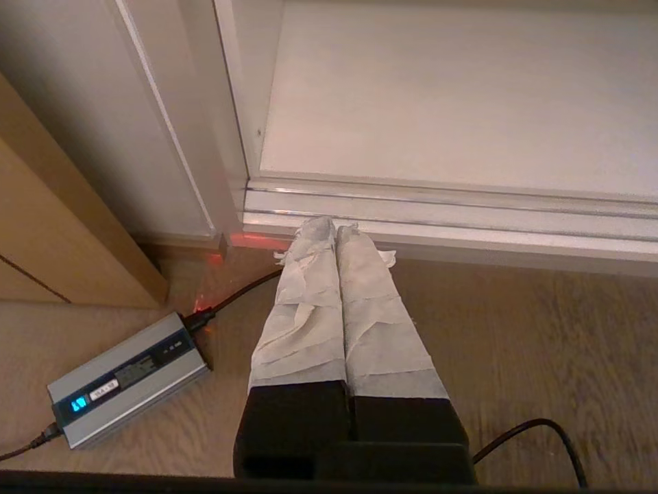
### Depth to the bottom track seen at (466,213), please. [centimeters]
76.1 centimeters.

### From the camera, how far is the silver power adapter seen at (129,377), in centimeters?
61.6 centimeters.

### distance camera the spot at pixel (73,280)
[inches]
23.0 inches.

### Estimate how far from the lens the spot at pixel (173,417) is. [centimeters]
64.2 centimeters.

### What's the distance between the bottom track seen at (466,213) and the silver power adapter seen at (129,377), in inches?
23.2 inches.

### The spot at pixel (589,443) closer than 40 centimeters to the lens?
No.

